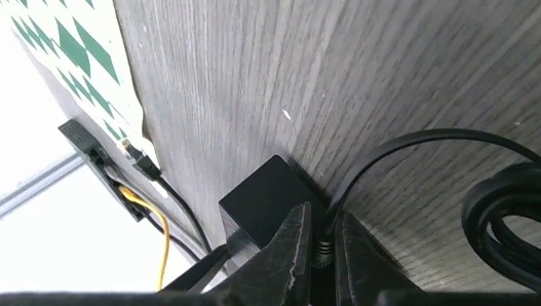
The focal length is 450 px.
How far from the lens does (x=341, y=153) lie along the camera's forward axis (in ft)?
0.44

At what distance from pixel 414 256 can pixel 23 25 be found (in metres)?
0.47

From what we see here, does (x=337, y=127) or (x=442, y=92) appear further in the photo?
(x=337, y=127)

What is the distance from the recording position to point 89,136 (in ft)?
2.19

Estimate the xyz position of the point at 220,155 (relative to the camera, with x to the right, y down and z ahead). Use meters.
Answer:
(-0.025, 0.002, 0.234)

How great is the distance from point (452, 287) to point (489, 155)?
0.06 meters

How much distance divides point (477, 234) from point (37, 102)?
801 mm

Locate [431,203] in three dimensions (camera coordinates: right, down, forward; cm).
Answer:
(4.2, 1.3, 11.1)

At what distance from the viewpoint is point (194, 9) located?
152mm

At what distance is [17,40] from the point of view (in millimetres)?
625

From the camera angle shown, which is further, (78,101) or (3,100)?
(3,100)

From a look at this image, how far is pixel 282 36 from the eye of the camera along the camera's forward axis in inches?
4.69

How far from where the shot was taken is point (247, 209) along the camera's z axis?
0.16m

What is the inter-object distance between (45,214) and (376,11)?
0.94 metres

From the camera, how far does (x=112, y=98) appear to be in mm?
347

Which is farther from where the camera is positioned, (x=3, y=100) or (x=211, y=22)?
(x=3, y=100)

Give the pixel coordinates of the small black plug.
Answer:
(320, 253)

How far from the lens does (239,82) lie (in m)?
0.16
